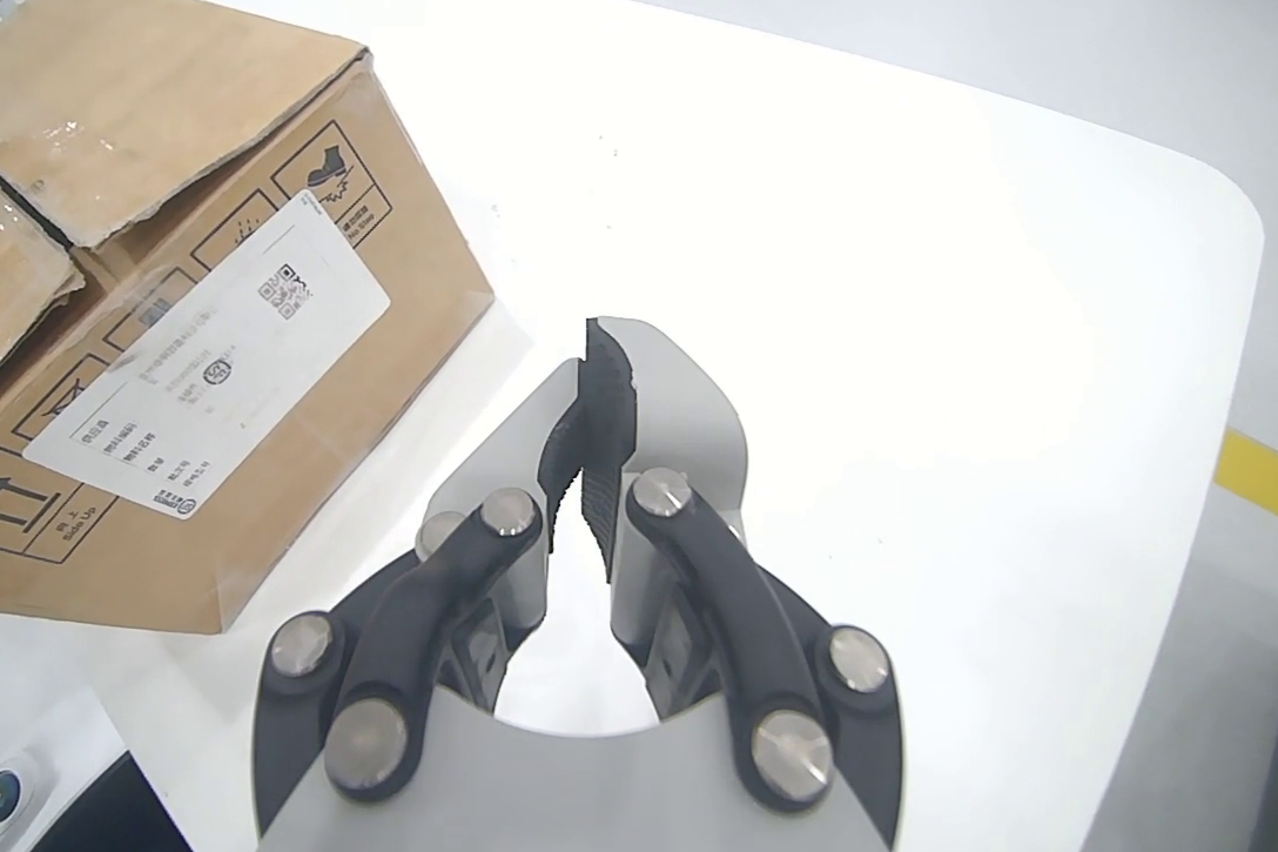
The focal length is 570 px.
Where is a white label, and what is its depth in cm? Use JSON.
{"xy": [229, 360], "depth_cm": 22.7}
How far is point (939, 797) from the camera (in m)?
0.21
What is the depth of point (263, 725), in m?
0.06
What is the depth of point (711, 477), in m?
0.10
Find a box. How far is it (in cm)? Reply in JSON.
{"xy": [167, 261], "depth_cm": 19.2}
